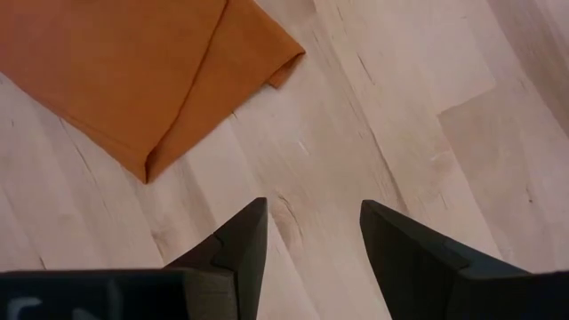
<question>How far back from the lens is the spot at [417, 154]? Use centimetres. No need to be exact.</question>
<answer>Approximately 21 centimetres.</answer>
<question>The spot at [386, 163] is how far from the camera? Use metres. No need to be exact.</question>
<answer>The camera is 0.21 metres from the spot at [386, 163].</answer>
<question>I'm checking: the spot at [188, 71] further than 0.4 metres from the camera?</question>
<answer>nope</answer>
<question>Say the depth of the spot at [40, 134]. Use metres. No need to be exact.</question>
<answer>Around 0.23 metres.</answer>
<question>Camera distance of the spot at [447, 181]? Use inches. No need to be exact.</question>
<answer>Estimated at 8 inches.</answer>
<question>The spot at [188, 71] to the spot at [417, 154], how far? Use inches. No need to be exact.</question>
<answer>Around 7 inches, point to point.</answer>
